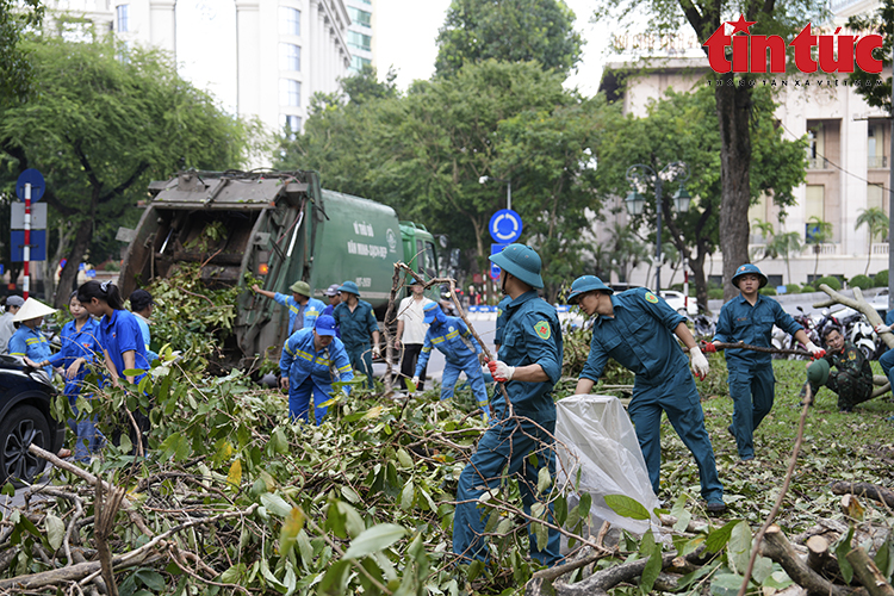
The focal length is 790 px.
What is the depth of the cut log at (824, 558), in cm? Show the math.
Endpoints: (822, 535), (822, 574)
Actual span ≈ 12.1 cm
Span in pixels = 574 − 535 = 39 px
Depth = focal length × actual span / span in pixels = 790 × 12.1 / 39 = 245.1 cm
